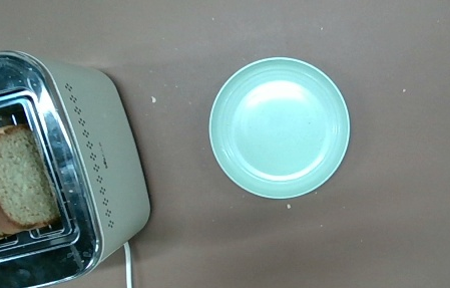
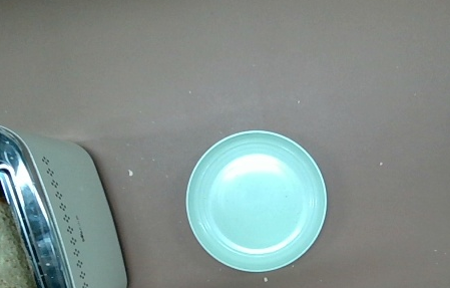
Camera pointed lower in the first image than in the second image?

yes

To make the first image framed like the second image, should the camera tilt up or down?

up

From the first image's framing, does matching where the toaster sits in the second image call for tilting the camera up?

yes

